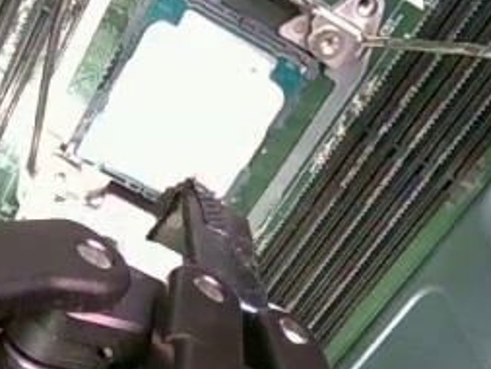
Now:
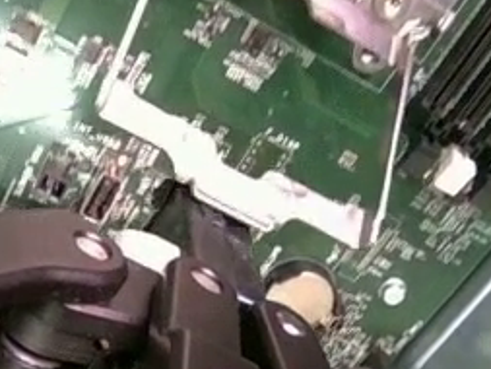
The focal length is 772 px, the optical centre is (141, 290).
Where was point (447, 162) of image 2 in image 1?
hidden
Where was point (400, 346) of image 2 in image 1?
out of view
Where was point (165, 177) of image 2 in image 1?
hidden
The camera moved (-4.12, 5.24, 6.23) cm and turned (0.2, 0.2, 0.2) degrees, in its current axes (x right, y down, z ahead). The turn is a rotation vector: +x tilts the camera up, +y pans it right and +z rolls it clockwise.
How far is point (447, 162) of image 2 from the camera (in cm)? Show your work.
Match in image 1: hidden, so can't triangulate
Estimated depth ≈ 18.7 cm
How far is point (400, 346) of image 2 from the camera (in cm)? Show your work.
Match in image 1: out of view, so can't triangulate
Estimated depth ≈ 23.5 cm
